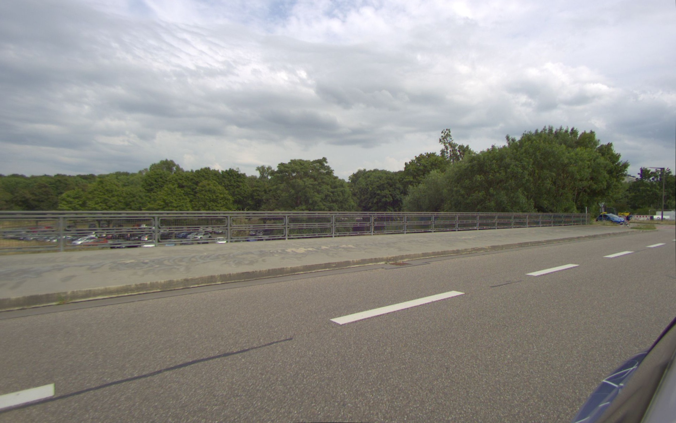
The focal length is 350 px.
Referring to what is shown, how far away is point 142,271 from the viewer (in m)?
7.16

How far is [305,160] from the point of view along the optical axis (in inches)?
2623

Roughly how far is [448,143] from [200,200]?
49.8 meters

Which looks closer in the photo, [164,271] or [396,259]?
[164,271]

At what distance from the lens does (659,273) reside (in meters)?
8.44

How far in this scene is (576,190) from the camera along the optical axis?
31.4 metres

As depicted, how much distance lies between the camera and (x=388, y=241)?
13534 millimetres

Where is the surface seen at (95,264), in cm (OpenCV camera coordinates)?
(-526, 122, 771)

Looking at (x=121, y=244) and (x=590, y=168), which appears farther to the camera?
(x=590, y=168)

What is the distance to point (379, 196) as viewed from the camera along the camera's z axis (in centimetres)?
7322

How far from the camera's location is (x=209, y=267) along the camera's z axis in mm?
7839

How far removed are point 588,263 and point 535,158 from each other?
21.5 metres

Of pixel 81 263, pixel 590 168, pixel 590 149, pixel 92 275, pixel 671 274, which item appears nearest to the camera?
pixel 92 275

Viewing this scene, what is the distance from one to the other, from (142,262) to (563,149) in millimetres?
30881

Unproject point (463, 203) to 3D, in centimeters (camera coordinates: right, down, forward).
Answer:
(1280, -33, 3436)

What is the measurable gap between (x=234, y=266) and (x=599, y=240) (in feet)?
61.9

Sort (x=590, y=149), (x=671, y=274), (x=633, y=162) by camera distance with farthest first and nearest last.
(x=633, y=162) > (x=590, y=149) > (x=671, y=274)

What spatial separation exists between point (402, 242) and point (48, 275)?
10397 mm

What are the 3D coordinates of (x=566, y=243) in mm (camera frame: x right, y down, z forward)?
(11048, 1621, 16581)

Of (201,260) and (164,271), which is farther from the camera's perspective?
(201,260)

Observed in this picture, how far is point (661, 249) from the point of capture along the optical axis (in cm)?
1373

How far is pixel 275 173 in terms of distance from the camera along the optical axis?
205ft

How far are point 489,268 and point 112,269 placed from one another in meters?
8.89
